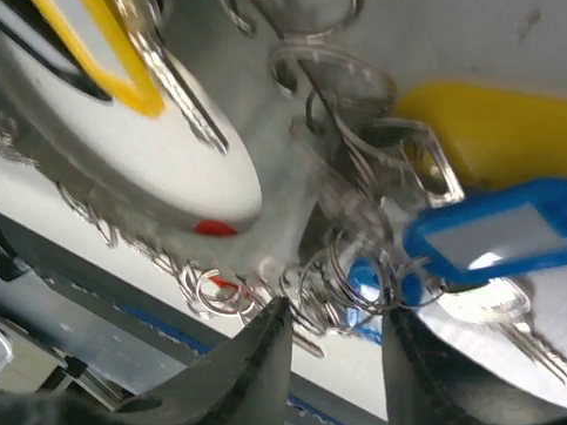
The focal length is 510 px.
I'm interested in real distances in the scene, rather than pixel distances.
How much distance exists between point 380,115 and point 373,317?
72 mm

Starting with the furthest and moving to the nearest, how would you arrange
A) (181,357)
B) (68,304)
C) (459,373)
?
(68,304) > (181,357) > (459,373)

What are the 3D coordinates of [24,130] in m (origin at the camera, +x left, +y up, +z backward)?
(0.088, 0.028, -0.186)

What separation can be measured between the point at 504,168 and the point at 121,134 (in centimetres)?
11.3

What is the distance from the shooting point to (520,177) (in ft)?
0.30

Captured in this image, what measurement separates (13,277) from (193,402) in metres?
0.39

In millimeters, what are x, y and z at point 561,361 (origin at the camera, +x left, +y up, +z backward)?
(-74, -40, -125)

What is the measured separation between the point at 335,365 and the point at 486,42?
172mm

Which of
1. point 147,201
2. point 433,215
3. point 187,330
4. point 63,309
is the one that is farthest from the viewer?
point 63,309

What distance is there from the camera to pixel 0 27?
13.1 centimetres

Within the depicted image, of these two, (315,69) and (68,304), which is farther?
(68,304)

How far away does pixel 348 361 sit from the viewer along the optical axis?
0.21 metres

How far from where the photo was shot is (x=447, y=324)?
14.2 cm

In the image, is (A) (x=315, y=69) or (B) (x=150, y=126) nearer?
(A) (x=315, y=69)

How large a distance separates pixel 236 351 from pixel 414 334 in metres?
0.04

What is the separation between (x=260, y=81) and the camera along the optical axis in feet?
0.36

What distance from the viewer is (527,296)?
0.372 ft

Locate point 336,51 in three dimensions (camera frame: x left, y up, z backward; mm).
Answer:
(-10, 29, -92)

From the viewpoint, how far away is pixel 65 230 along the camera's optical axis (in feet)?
0.90

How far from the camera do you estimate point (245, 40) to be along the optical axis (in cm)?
10.2

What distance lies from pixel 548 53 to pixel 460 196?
3.5cm

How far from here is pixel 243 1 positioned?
95mm

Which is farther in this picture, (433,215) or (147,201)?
(147,201)
